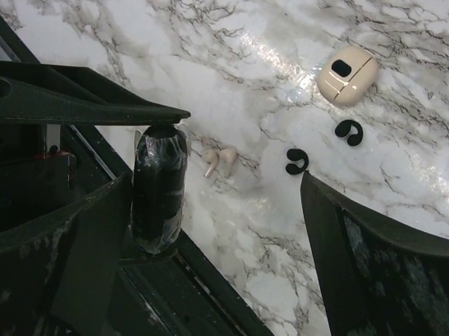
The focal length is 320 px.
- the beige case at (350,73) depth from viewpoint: 295 millimeters
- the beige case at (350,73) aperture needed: 54 millimeters
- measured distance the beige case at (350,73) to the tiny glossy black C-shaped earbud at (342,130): 54 millimeters
